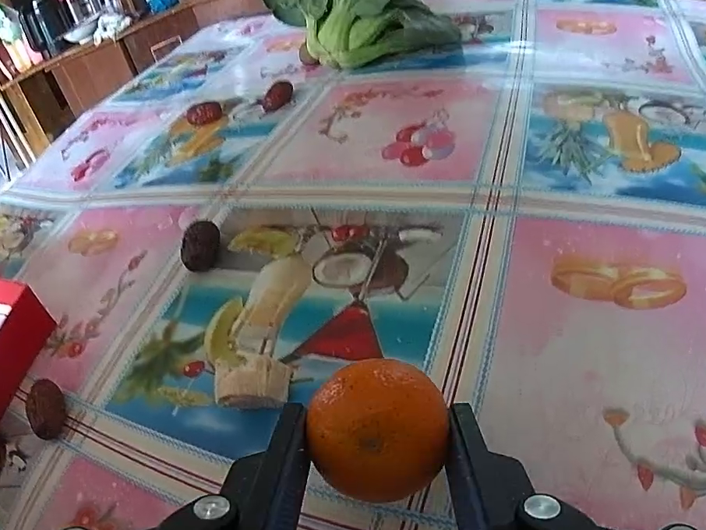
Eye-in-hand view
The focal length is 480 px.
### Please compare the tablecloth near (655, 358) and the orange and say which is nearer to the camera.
The orange.

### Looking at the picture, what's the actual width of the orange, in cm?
3.3 cm.

